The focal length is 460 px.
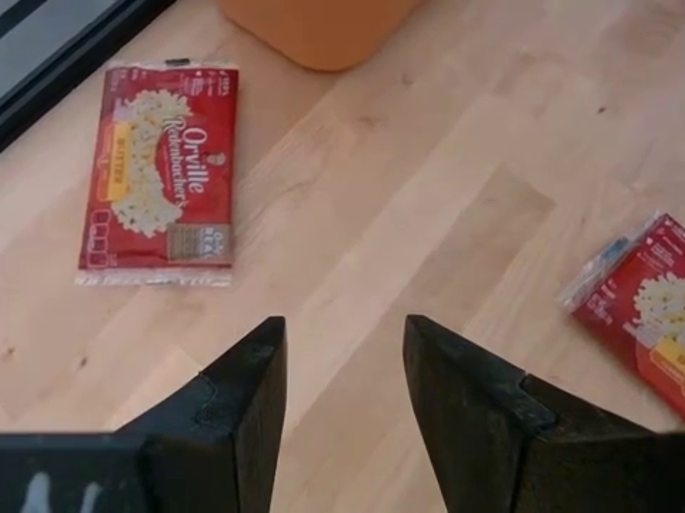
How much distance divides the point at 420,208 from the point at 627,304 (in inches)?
5.80

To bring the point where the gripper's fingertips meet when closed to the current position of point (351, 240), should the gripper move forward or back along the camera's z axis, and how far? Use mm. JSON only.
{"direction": "forward", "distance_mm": 219}

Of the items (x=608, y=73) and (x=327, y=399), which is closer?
(x=327, y=399)

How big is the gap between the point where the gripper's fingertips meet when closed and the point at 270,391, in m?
0.03

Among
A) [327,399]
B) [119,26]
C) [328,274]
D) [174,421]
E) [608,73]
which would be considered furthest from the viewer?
[608,73]

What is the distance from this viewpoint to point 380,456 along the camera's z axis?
0.939 ft

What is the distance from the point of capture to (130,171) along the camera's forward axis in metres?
0.32

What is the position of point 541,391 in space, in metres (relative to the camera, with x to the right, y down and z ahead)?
(0.029, 0.020, 0.071)

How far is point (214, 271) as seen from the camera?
307 mm

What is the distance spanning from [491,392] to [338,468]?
0.789 feet

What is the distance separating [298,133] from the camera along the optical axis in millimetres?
352

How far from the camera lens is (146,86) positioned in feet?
1.11

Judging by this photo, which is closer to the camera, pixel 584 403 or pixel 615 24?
pixel 584 403

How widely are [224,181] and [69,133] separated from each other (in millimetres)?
135

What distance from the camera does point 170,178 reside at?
1.041ft

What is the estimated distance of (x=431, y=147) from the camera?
1.165 ft

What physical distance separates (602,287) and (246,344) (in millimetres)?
300

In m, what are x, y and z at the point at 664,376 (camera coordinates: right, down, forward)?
(0.199, 0.075, 0.300)

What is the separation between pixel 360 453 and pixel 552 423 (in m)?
0.25

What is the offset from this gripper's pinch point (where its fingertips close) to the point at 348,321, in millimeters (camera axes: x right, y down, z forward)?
(2, 23, 201)

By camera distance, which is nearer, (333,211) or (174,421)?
(174,421)

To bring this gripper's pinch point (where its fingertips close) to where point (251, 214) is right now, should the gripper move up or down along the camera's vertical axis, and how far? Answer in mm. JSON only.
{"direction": "up", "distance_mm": 50}

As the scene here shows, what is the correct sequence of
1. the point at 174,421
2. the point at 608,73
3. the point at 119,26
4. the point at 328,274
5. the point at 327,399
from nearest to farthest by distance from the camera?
the point at 174,421
the point at 327,399
the point at 328,274
the point at 119,26
the point at 608,73

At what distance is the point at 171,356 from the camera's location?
0.29 metres

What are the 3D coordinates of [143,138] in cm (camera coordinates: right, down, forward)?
(-14.5, -8.6, 32.5)

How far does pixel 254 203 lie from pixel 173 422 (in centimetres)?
28.4

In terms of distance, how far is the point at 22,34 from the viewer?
1346mm
